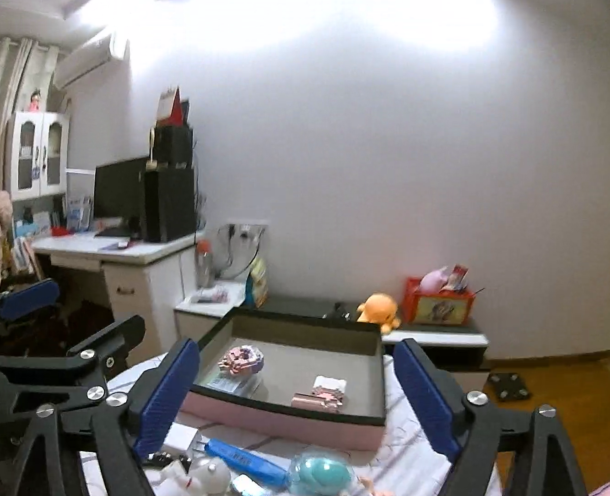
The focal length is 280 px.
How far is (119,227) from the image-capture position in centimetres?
153.2

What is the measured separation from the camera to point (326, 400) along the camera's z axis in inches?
11.53

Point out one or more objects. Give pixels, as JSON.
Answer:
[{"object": "clear wrap", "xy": [323, 472]}]

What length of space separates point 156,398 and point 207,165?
1.541 metres

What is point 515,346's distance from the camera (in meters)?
1.317

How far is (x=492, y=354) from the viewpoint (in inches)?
53.43

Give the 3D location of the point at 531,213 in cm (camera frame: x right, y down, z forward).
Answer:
(125.3, -21.7, 117.9)

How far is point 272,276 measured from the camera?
1500mm

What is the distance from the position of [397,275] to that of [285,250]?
0.592 m

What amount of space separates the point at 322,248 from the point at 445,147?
0.816m

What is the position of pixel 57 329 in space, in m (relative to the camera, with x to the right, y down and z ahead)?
(-1.597, 0.498, 1.234)

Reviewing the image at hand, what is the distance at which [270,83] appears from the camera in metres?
1.293

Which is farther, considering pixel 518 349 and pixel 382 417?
pixel 518 349

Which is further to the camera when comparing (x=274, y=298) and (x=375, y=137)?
(x=274, y=298)

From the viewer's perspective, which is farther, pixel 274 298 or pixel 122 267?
pixel 274 298

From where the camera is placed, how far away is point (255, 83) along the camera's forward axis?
130.5cm

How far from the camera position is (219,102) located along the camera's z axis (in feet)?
4.450

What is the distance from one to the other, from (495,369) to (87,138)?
3.262 meters
